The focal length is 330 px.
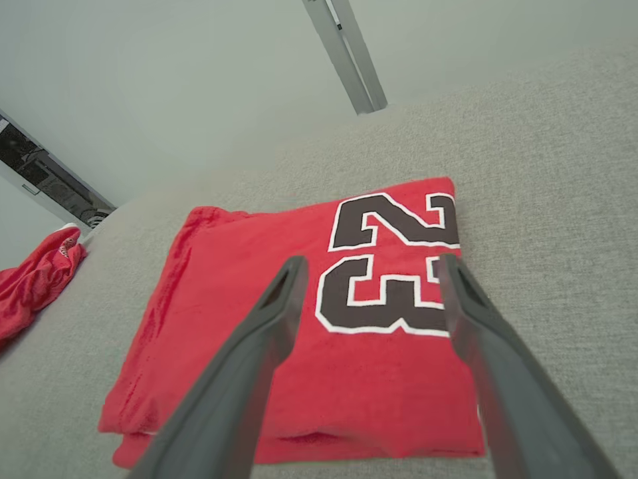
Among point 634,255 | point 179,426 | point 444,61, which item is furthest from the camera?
point 444,61

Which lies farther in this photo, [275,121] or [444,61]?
[275,121]

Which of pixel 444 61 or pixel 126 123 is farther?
pixel 126 123

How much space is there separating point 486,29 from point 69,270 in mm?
782

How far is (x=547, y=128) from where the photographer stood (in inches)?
8.74

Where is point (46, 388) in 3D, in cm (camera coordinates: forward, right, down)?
(34.7, -27.0, 14.8)

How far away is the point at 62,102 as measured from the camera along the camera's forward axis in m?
0.96

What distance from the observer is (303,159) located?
1.260 ft

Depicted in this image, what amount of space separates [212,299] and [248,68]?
665 millimetres

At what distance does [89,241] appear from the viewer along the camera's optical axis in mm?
599

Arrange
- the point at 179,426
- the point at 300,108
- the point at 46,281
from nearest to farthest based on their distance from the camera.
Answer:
the point at 179,426
the point at 46,281
the point at 300,108

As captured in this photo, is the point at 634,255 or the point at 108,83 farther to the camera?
the point at 108,83

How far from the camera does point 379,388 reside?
0.437 feet

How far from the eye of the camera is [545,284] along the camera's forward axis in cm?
15.2

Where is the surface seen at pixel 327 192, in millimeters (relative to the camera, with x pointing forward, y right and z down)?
(301, 9, -43)

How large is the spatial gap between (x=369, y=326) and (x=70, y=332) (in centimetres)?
38.5

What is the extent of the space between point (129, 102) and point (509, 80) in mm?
921

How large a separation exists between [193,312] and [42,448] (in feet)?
0.72

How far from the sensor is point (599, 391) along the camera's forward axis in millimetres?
117

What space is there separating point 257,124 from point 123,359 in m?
0.67

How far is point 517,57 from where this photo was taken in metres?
0.55

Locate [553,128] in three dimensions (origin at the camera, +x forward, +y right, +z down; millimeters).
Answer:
(218, 171, -81)

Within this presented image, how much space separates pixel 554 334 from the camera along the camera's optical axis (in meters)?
0.14
